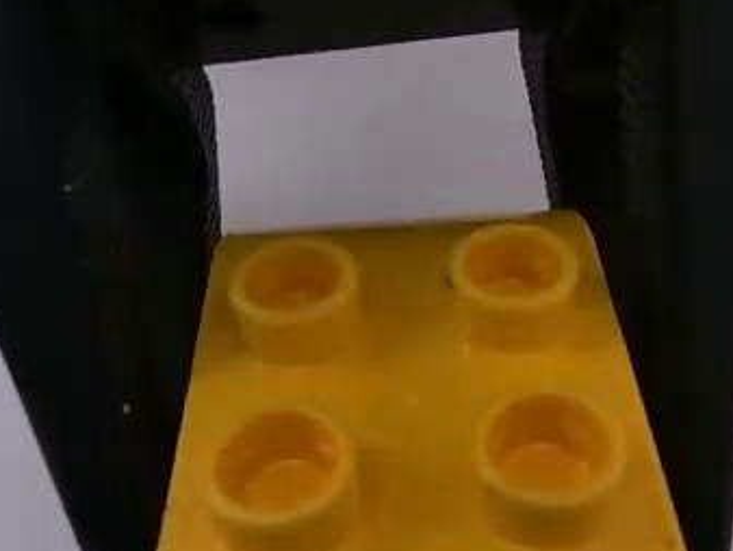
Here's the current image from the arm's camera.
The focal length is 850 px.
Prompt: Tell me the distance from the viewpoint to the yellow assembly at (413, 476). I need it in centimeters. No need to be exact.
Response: 6

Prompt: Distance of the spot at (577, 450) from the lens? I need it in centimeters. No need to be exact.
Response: 6

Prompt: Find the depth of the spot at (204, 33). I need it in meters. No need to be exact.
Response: 0.11

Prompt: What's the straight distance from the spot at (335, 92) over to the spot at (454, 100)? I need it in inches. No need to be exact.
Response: 1

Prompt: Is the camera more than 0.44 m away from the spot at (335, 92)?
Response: no

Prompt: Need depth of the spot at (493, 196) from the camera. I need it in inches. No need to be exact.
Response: 7

